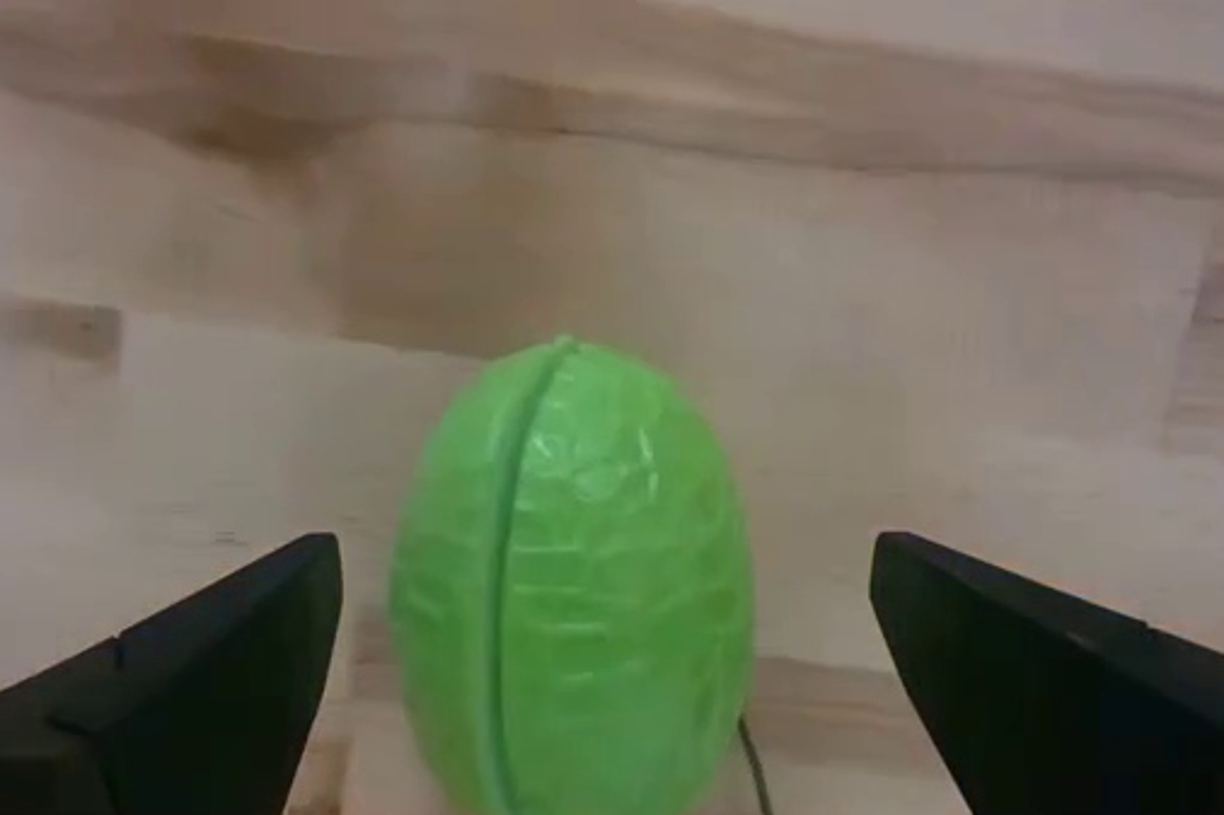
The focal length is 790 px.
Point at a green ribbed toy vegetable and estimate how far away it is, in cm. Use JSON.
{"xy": [572, 593], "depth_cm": 9.4}
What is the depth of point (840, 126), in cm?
12.3
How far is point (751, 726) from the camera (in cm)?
13.9
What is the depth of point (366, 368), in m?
0.130
